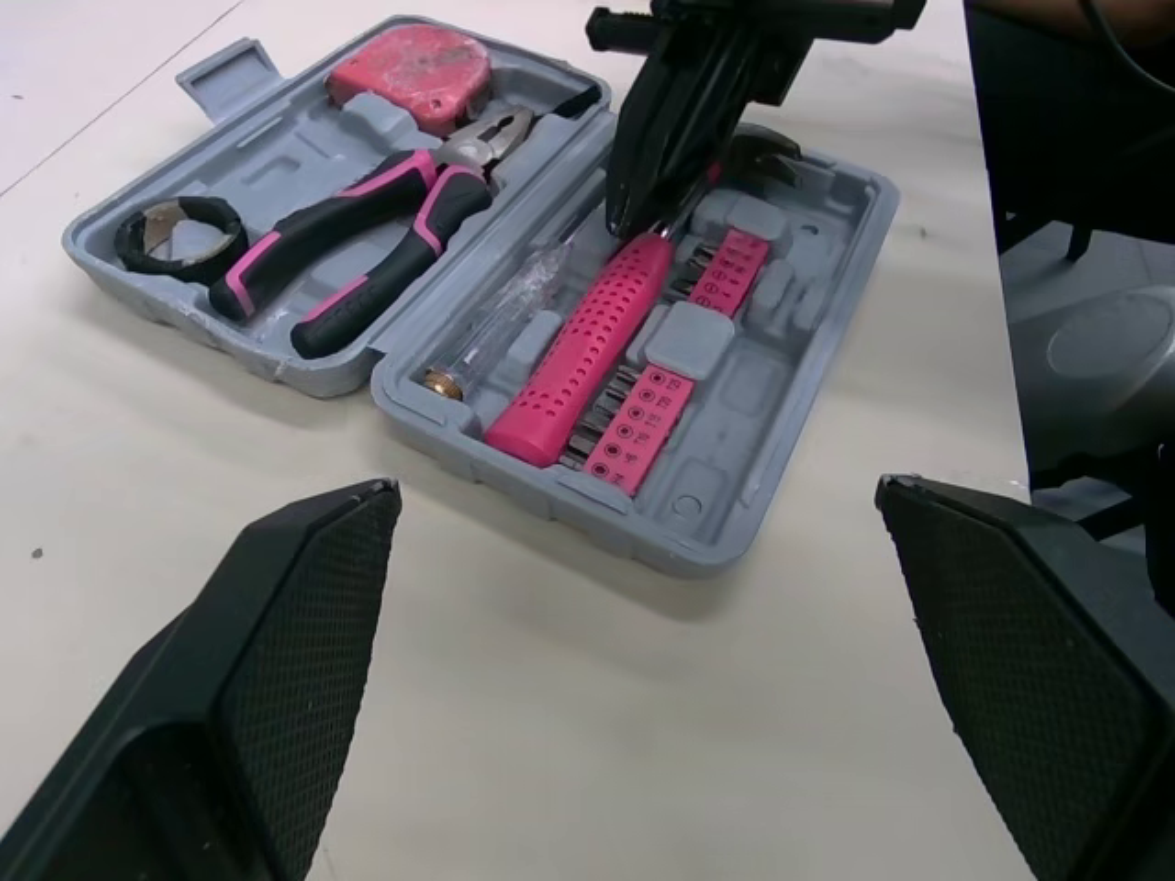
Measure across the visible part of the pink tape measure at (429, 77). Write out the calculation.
Actual size ≈ 5.8 cm
Opposite edges: (354, 53), (481, 94)
Size in the image = √((481 - 354)² + (94 - 53)²) = 133 px
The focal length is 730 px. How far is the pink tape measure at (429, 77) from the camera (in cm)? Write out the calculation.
Distance from the camera = focal length × actual size / size in the image = 730 × 5.8 / 133 = 31.8 cm
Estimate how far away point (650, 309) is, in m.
0.245
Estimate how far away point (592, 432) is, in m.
0.215
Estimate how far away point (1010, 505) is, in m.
0.082
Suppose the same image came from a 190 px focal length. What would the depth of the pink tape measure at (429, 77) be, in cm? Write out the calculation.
Distance from the camera = focal length × actual size / size in the image = 190 × 5.8 / 133 = 8.3 cm
